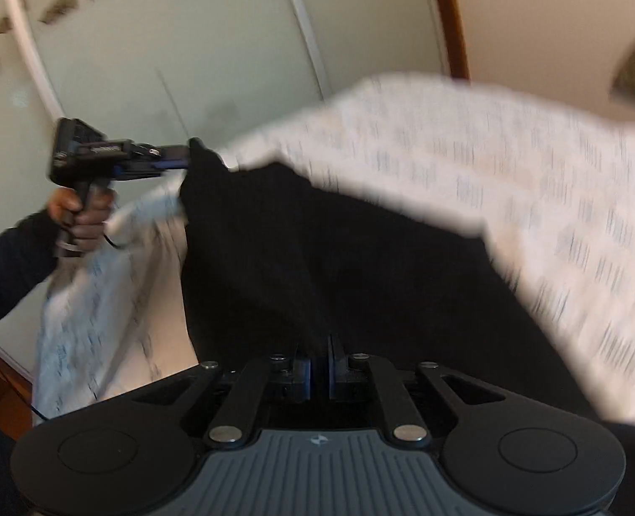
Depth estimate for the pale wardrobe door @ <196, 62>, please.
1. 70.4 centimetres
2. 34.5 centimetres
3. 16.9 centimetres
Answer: 1
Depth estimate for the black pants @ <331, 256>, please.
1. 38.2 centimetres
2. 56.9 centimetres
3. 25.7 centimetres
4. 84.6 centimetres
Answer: 3
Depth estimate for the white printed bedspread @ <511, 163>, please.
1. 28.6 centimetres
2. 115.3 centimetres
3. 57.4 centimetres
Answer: 1
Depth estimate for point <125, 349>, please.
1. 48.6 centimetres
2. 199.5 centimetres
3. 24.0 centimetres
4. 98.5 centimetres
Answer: 3
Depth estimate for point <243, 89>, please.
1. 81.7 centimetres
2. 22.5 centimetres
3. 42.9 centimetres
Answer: 1
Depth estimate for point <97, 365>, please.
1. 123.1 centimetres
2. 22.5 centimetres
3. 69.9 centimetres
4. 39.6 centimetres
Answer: 2
